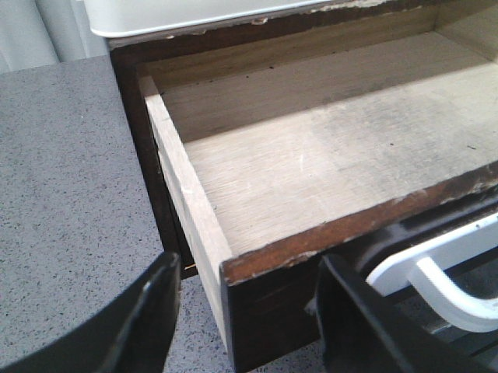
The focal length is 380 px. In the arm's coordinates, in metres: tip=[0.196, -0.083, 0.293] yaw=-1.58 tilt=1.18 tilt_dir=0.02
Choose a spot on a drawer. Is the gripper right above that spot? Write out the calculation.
Drawer: at (303, 141)
Going straight down, the gripper lands at: (248, 279)
Error right in the picture ≈ 0.036 m
Error up in the picture ≈ 0.149 m
Picture right, in the arm's axes = (cos(yaw), sin(yaw)) = (cos(-1.58), sin(-1.58)) = (-0.009, -1.000)
Picture up, in the arm's axes = (-sin(yaw), cos(yaw)) = (1.000, -0.009)
Move = error right × picture right + error up × picture up = 0.036 × (-0.009, -1.000) + 0.149 × (1.000, -0.009) = (0.149, -0.037) m
New position = tip + move = (0.196, -0.083) + (0.149, -0.037) = (0.345, -0.120) m
Distance to move = √(0.149² + (-0.037)²) = 0.154 m
Lined up (within 0.02 m)? 0.154 ≥ 0.02, so no
